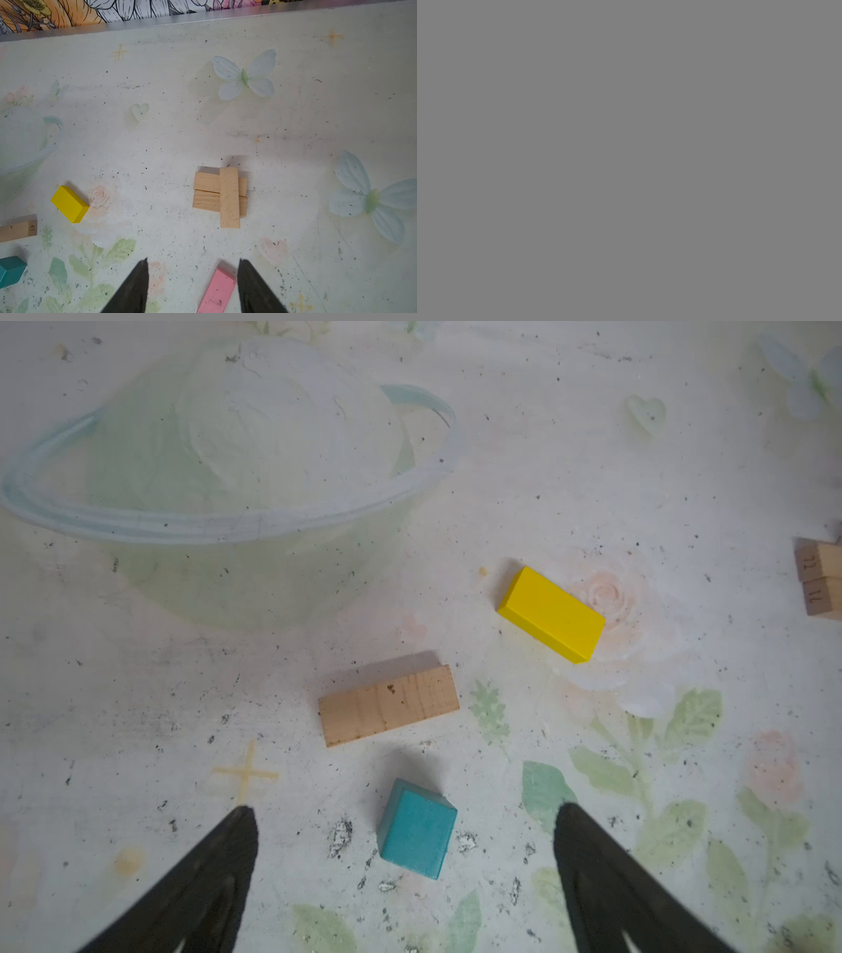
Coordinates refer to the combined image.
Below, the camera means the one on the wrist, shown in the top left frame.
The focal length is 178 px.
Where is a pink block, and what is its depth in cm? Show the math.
Pixel: (216, 294)
Edges: (206, 291), (228, 301)
Size in the image = √((228 - 206)² + (301 - 291)²) = 24 px
True size ≈ 3.0 cm
Depth = focal length · true size / size in the image = 178 · 3.0 / 24 = 22.2 cm
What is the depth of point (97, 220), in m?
0.296
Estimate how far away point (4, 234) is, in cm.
30.8
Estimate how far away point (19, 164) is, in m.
0.350
